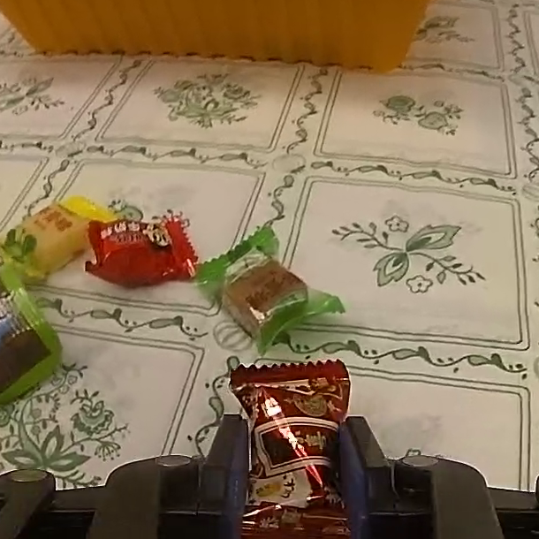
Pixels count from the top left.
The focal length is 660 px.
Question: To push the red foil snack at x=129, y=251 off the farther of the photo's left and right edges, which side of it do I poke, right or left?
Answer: left

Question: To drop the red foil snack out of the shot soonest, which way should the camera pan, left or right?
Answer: right

